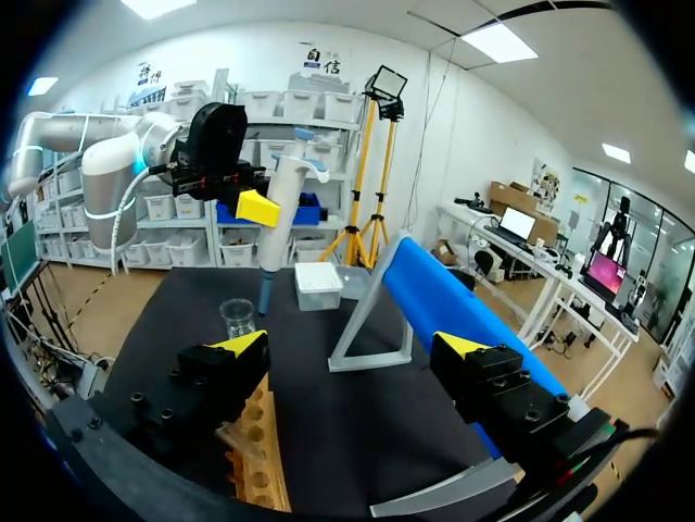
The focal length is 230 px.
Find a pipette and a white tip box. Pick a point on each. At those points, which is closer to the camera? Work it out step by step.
Pipette: pixel (285, 208), depth ≈ 19.7 cm
White tip box: pixel (320, 283), depth ≈ 54.0 cm
Compare the depths: 19.7 < 54.0
Closer: pipette
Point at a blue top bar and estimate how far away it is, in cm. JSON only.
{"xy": [434, 295], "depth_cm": 21.1}
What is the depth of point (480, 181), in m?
2.67
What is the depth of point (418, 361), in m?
0.42
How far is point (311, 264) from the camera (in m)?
0.61
